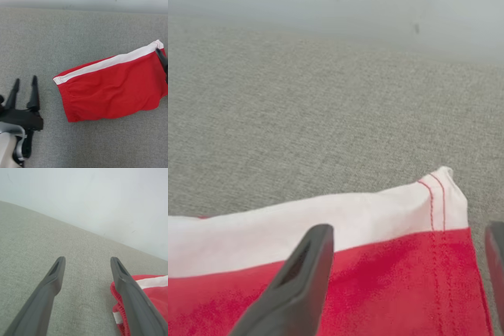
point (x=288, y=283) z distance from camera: 0.087 metres
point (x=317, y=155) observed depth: 0.207 metres
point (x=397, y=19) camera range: 0.429 metres
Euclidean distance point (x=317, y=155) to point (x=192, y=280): 0.083 metres
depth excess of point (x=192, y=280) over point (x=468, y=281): 0.026 metres
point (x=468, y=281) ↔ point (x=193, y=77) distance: 0.223 metres
